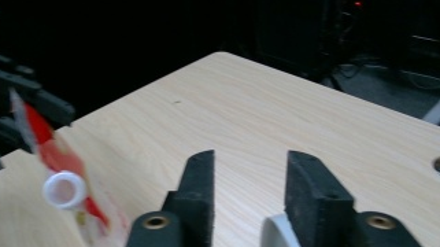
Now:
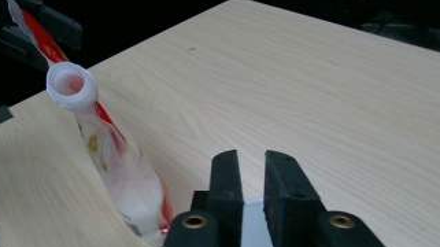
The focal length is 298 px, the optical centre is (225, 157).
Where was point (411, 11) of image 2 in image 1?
[385, 54]
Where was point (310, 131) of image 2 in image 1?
[282, 187]
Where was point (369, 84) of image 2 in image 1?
[336, 142]
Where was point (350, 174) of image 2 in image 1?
hidden
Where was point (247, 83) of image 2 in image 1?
[227, 138]
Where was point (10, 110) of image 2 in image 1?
[1, 161]
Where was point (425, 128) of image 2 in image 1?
[384, 186]
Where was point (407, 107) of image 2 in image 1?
[369, 165]
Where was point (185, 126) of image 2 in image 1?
[168, 182]
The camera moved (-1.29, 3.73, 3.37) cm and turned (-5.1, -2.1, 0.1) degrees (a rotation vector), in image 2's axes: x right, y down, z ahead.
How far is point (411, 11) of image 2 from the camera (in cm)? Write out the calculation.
Match in image 1: (385, 54)
Lens distortion: small
Without the rotation = (385, 54) rotated by (5.1, 2.1, -0.1) degrees = (405, 20)
Shift in y = 20 - 11 = 9 px, too small to triangulate
Estimated depth ≈ 157.4 cm
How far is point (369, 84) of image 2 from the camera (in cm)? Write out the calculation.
Match in image 1: (336, 142)
Lens distortion: small
Without the rotation = (336, 142) rotated by (5.1, 2.1, -0.1) degrees = (350, 115)
Shift in y = 115 - 84 = 31 px
Pixels from centre = 115 - 157 = -42 px
Depth = (focal length · move down - pixels from centre · move ahead) / shift = (298 · 3.73 - (-42) · 3.37) / 31 = (1111.54 - (-141.54)) / 31 = 1253.08 / 31 = 40.4 cm
